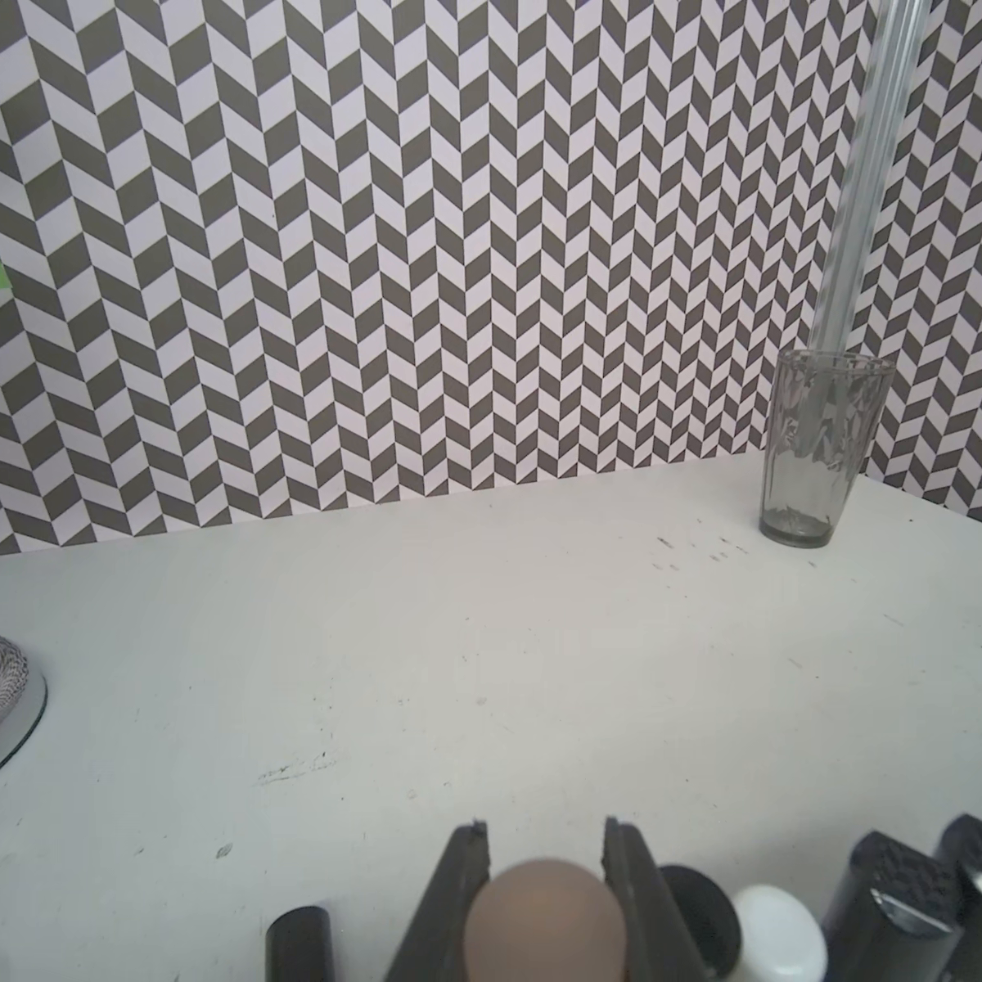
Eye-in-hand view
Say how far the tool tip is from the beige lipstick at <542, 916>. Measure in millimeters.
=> 23 mm
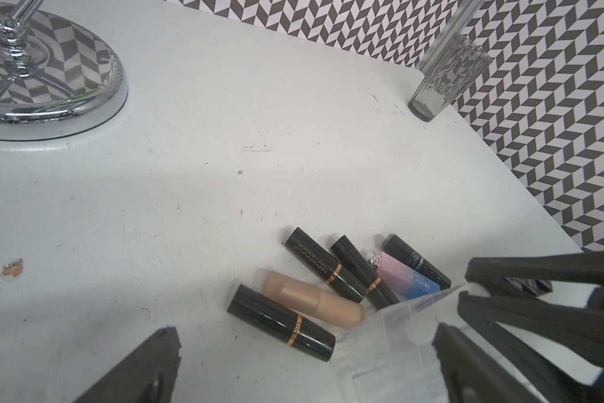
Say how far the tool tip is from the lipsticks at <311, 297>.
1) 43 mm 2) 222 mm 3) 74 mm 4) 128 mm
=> 4) 128 mm
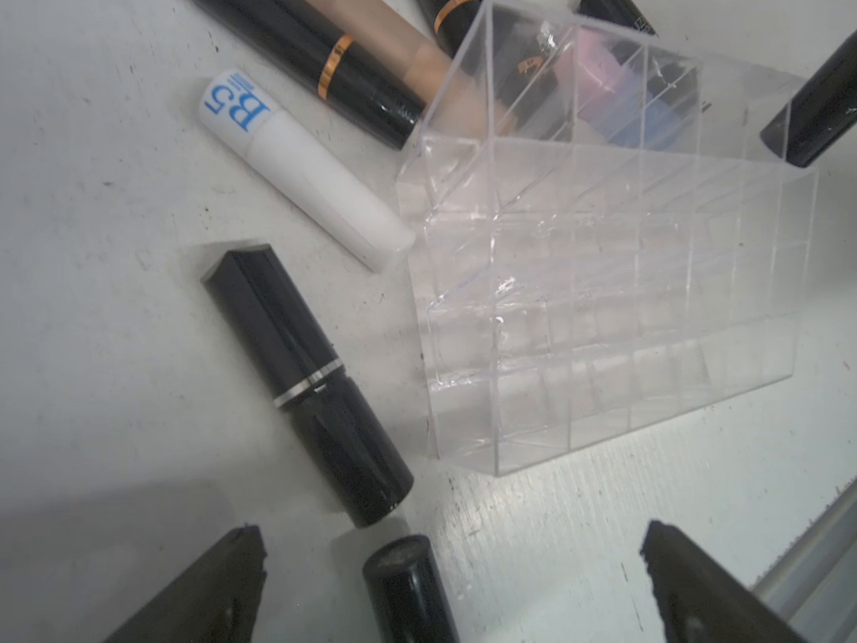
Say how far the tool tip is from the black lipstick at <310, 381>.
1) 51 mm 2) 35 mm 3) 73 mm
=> 1) 51 mm
